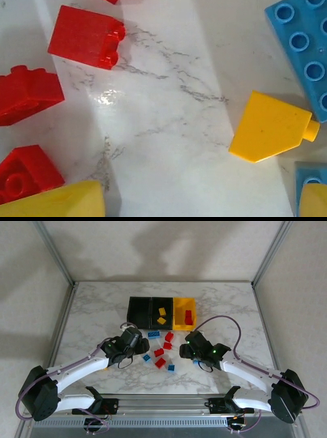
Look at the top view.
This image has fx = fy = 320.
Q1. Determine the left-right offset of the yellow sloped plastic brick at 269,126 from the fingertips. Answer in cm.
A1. Should be 3.0 centimeters to the right.

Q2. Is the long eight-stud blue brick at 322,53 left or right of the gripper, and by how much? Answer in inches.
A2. 2.2 inches to the right or so.

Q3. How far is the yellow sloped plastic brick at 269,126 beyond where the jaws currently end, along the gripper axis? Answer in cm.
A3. Roughly 5.3 centimeters ahead of the tips.

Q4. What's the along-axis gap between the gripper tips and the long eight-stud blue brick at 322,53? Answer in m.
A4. I'd say 0.073 meters.

